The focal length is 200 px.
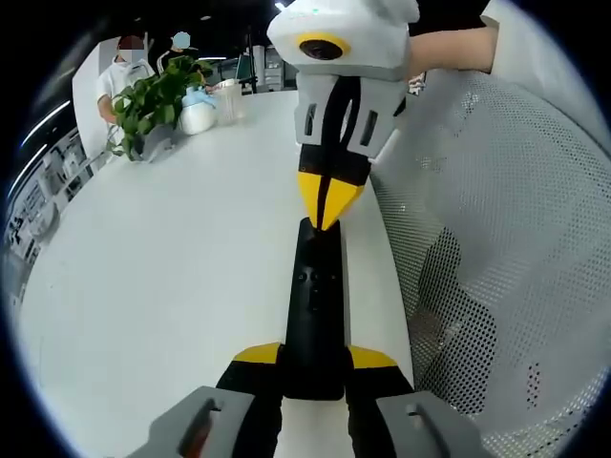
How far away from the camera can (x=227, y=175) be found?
27.3cm

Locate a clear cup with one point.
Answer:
[229, 98]

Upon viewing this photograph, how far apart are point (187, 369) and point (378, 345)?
14.2cm

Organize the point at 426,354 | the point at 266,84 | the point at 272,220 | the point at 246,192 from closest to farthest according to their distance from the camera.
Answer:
the point at 426,354, the point at 272,220, the point at 246,192, the point at 266,84

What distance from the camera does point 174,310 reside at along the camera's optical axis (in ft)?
0.446

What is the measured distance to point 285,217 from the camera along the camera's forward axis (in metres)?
0.210

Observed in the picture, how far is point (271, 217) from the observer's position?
210 millimetres

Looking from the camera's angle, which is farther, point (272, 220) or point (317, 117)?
point (272, 220)

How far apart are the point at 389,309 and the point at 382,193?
15.8cm

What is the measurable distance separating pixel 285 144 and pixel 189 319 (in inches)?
13.07

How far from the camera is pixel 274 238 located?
0.626 ft

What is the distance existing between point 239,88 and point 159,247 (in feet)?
1.603

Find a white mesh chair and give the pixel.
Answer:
(505, 267)

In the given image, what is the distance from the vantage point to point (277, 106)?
639mm

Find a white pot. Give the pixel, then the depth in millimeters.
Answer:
[198,116], 412 millimeters

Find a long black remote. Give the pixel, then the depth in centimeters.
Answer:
(316,286), 14.3 centimeters

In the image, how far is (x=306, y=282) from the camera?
0.145m

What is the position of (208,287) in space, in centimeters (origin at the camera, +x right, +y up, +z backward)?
(-9.2, -3.5, -15.3)

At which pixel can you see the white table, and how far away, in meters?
[172, 277], 0.157 meters

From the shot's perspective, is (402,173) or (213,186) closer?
(402,173)

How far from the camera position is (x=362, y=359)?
3.57 inches

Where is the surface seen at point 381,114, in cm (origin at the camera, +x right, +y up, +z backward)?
(4.4, 8.9, -10.9)

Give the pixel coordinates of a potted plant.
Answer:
(153,99)
